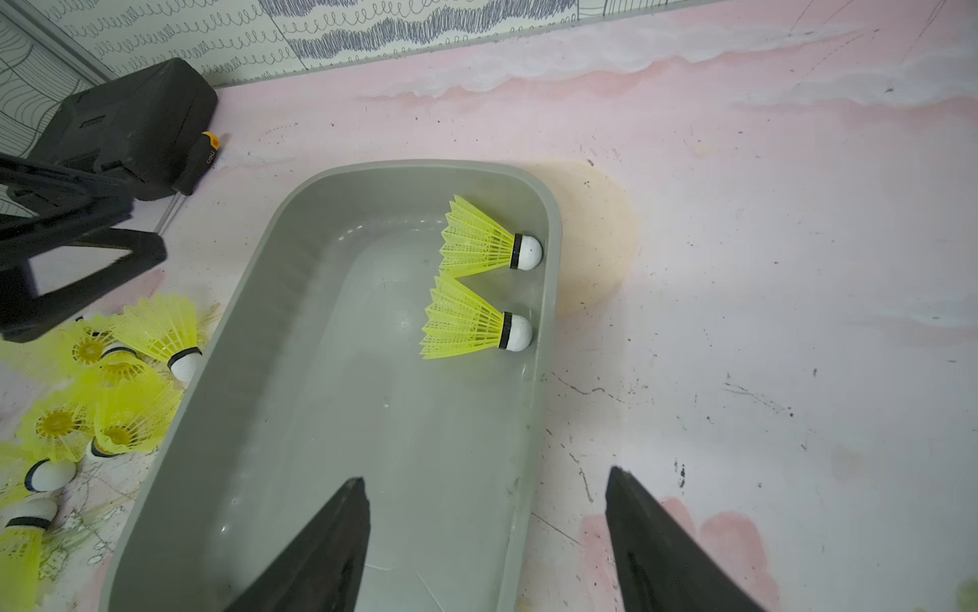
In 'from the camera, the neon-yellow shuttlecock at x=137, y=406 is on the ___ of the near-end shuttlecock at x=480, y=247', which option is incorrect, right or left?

right

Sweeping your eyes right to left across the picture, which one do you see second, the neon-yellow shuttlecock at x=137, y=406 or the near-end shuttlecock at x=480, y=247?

the neon-yellow shuttlecock

